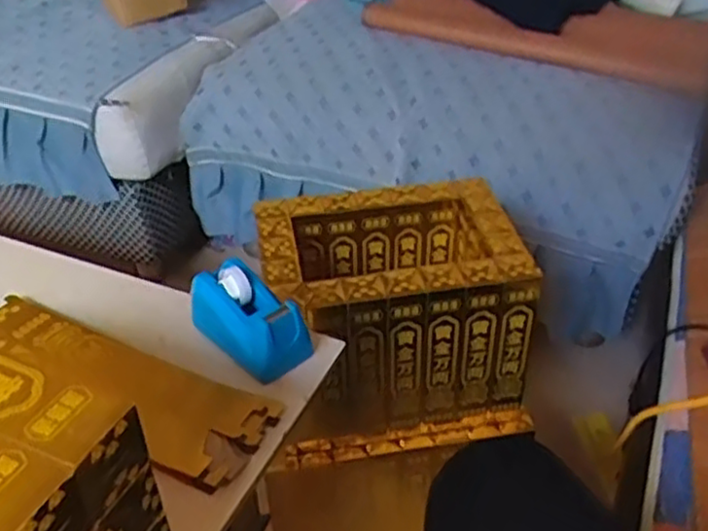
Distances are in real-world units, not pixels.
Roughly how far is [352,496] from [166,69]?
834mm

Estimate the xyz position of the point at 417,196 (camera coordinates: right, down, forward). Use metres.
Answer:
(0.082, -0.089, 0.926)

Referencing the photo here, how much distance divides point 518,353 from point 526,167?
0.404 metres

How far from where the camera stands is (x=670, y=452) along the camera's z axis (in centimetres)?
77.7

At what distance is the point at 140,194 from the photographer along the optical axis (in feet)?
4.483

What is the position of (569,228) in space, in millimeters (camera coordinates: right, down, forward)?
(346, -60, 1151)

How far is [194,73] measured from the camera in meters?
1.343

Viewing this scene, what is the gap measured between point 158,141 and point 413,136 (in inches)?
18.64

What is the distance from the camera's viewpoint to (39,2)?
1.531 m

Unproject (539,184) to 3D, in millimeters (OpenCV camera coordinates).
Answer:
(296, -130, 1144)

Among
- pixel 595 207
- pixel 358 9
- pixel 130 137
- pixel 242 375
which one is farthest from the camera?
pixel 358 9

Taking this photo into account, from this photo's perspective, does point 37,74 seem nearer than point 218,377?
No

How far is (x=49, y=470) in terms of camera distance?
12.33 inches

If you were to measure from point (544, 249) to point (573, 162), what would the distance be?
5.94 inches

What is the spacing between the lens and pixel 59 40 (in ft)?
4.562

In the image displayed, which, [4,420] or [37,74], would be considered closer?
[4,420]

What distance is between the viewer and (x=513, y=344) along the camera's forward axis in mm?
835

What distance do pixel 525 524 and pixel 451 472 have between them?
3.03 inches

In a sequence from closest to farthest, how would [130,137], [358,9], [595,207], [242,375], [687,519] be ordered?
1. [242,375]
2. [687,519]
3. [595,207]
4. [130,137]
5. [358,9]

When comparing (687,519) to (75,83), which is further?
(75,83)

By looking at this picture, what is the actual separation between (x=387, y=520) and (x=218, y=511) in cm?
62.7

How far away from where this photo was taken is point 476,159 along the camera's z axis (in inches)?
45.56

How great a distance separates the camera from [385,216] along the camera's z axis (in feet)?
2.990
